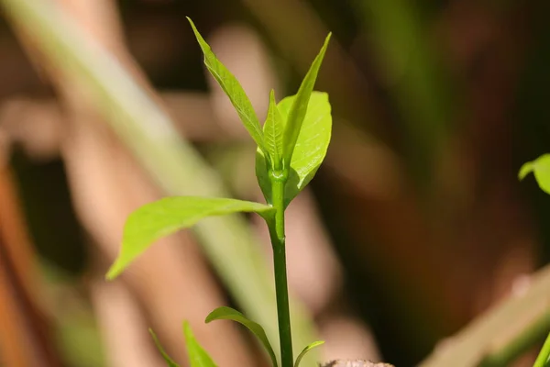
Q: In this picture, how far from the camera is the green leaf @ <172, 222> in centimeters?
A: The image puts the green leaf @ <172, 222> at a depth of 25.5 cm.
